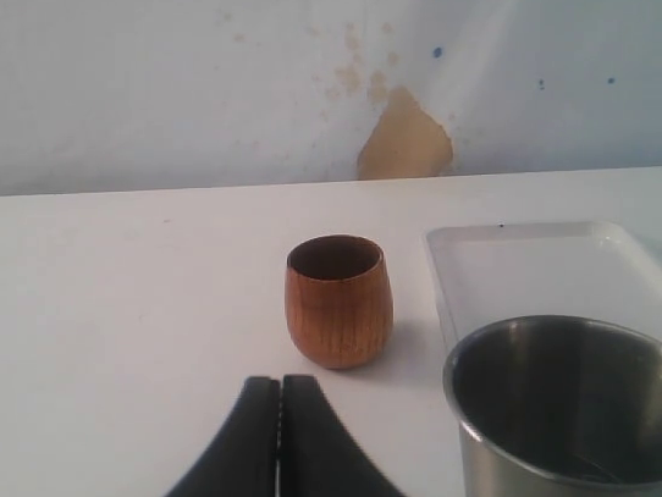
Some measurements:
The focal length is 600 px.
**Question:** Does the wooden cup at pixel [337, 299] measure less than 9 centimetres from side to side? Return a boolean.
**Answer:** true

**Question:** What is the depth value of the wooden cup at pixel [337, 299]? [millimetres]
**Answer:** 382 millimetres

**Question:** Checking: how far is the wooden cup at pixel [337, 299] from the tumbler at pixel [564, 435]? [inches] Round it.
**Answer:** 6 inches

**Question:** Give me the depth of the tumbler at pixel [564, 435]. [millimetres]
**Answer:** 281 millimetres

